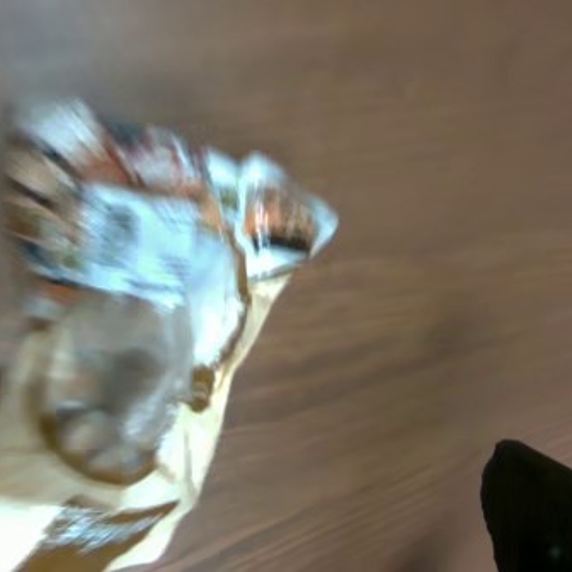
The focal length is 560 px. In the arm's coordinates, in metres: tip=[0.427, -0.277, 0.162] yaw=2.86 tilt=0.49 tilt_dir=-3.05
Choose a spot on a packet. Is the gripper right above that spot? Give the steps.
Packet: pixel (164, 232)
Where the gripper would land: (69, 271)
Gap right in the picture ≈ 0.036 m
Gap up in the picture ≈ 0.012 m
Picture right, in the arm's axes = (cos(yaw), sin(yaw)) = (cos(2.86), sin(2.86)) = (-0.961, 0.278)
Picture up, in the arm's axes = (-sin(yaw), cos(yaw)) = (-0.278, -0.961)
Move = gap right × picture right + gap up × picture up = 0.036 × (-0.961, 0.278) + 0.012 × (-0.278, -0.961) = (-0.038, -0.002) m
Goal = tip + move = (0.427, -0.277) + (-0.038, -0.002) = (0.389, -0.279) m
Distance to move = √((-0.038)² + (-0.002)²) = 0.038 m
Lined up (within 0.02 m)? 0.038 ≥ 0.02, so no
